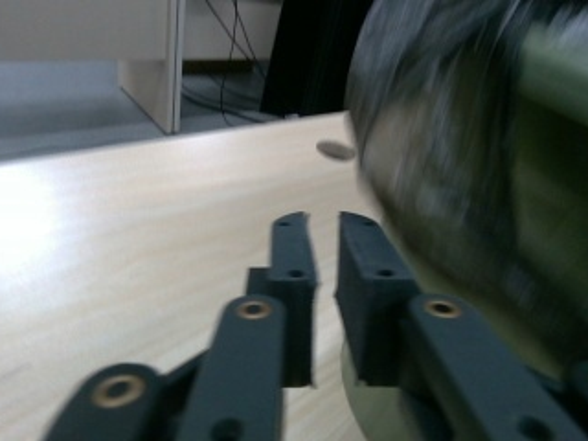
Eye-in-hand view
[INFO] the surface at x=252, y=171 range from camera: 408 mm
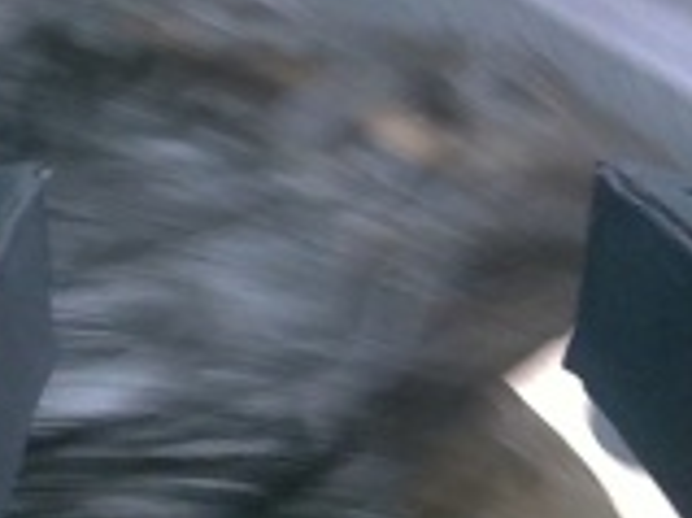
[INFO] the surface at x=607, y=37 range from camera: 1671 mm
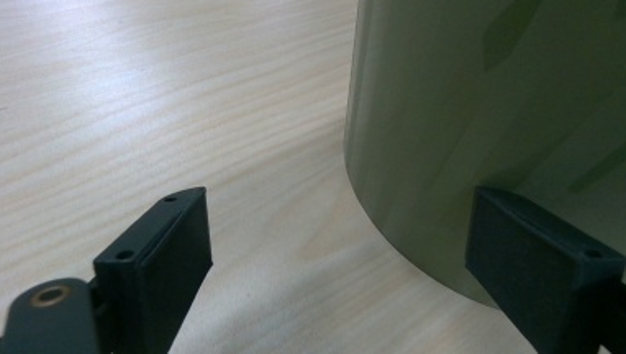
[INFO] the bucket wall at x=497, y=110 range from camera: 90 mm
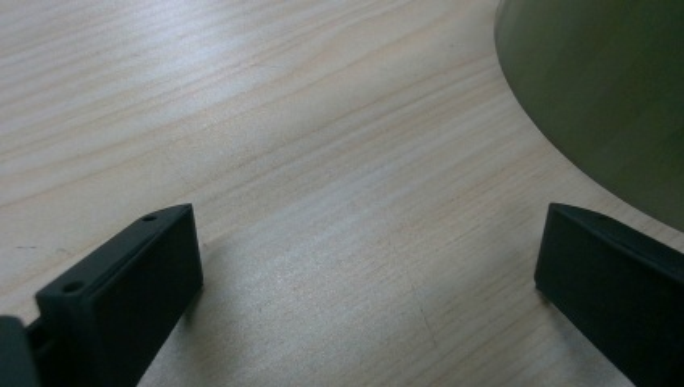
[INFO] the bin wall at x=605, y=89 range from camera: 97 mm
